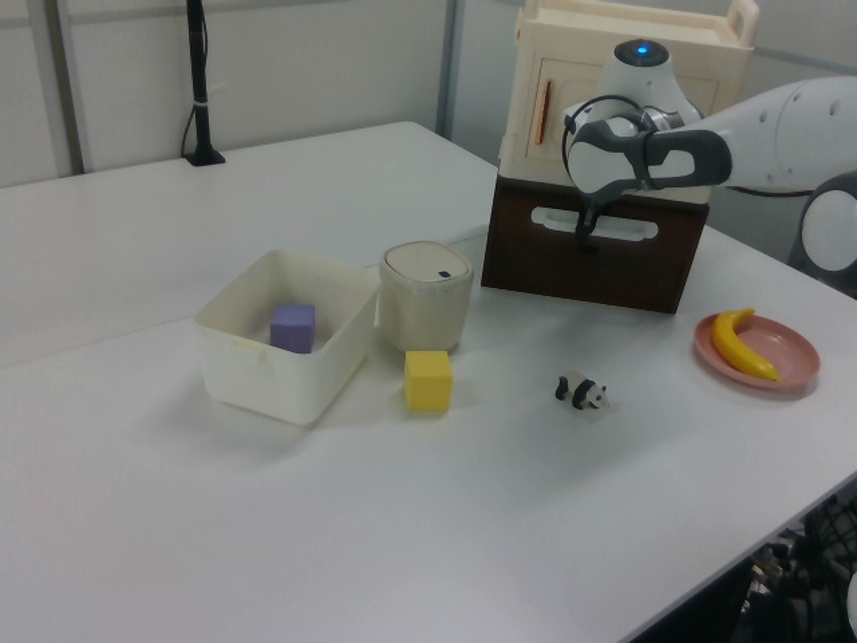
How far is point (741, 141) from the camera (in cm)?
82.9
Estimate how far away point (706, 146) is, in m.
0.849
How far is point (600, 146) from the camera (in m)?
0.981
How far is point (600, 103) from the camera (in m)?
1.079
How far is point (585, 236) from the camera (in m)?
1.309
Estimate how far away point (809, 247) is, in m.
0.704
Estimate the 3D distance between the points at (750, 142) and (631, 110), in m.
0.259
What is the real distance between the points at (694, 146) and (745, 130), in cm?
5.3
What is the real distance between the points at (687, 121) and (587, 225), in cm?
25.2
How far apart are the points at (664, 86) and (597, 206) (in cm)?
24.0
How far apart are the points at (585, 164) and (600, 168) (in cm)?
2.3
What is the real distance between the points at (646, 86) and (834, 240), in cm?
42.1
